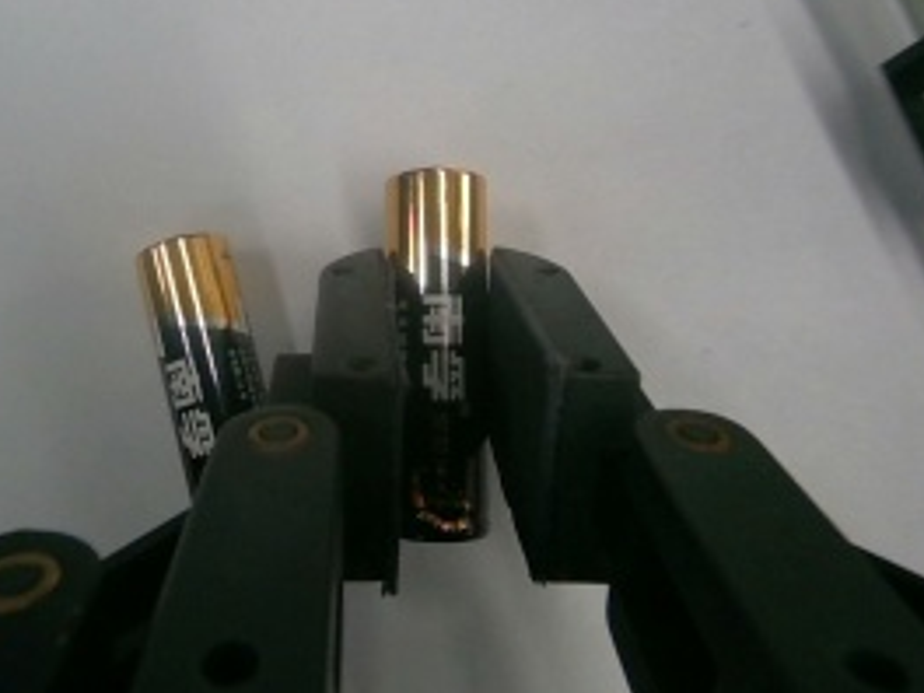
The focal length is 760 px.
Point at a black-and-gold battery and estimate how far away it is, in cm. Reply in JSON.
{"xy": [190, 281], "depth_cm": 11.1}
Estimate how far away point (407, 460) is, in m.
0.089
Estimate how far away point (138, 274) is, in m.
0.114
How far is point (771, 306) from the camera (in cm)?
11.8
